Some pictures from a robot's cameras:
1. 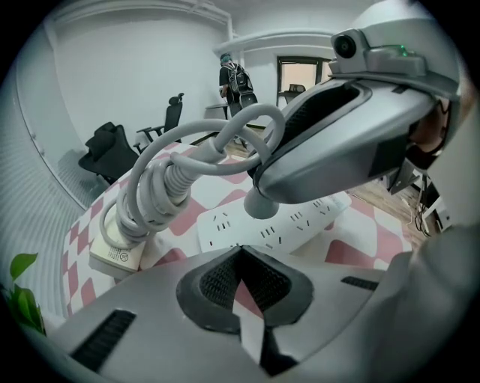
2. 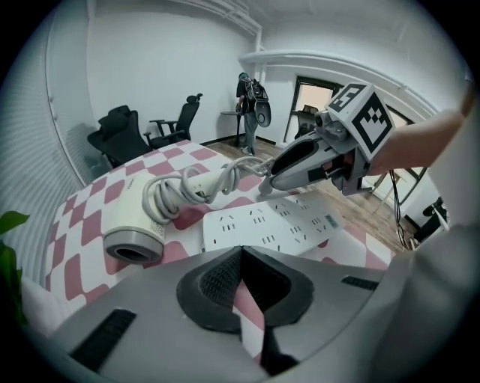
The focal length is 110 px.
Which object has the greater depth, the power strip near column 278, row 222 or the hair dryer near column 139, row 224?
The power strip.
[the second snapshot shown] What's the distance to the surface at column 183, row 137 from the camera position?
151 cm.
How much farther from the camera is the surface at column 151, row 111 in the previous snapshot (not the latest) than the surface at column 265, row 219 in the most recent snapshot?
116 cm.
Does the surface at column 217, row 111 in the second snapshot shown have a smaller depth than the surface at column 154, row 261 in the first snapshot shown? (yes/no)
No.
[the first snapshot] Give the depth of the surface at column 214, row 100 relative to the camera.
214 cm.
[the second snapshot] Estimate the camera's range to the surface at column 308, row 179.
14 cm.
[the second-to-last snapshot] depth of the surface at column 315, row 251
12 cm.
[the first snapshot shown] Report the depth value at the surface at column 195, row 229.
16 cm.
